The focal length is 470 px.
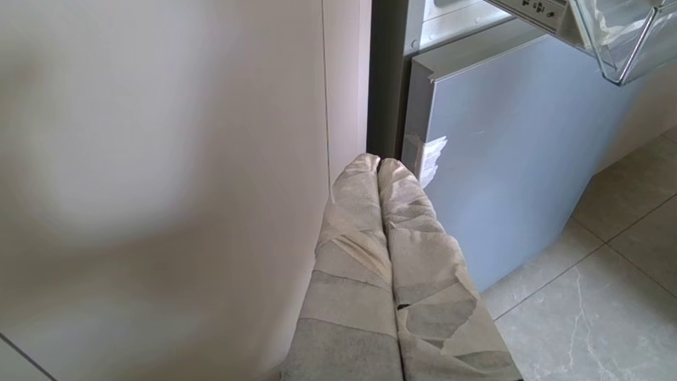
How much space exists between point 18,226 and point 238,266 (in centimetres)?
30.5

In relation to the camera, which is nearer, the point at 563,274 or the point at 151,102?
the point at 151,102

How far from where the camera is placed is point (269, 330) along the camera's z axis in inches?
34.84

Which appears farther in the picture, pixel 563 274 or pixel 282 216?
pixel 563 274

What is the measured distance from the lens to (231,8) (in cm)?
44.9

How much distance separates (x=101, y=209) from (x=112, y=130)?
101mm

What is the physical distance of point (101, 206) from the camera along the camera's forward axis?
50.8cm

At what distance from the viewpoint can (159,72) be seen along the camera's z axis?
449 millimetres

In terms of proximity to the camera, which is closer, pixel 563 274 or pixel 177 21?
pixel 177 21

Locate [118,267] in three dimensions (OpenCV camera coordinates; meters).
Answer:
(-0.274, 0.095, 0.575)

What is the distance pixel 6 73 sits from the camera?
1.239 ft

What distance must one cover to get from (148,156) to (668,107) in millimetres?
1495

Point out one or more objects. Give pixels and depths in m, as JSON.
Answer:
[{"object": "cabinet panel", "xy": [93, 151], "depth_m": 0.462}]

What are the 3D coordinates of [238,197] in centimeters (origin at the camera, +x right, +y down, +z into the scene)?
(-13.4, 0.9, 61.5)

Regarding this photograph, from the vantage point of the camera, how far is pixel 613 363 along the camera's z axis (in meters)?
1.108

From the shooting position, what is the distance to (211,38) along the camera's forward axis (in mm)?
457

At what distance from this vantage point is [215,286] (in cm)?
70.5

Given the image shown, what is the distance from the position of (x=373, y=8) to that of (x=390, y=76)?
89 millimetres
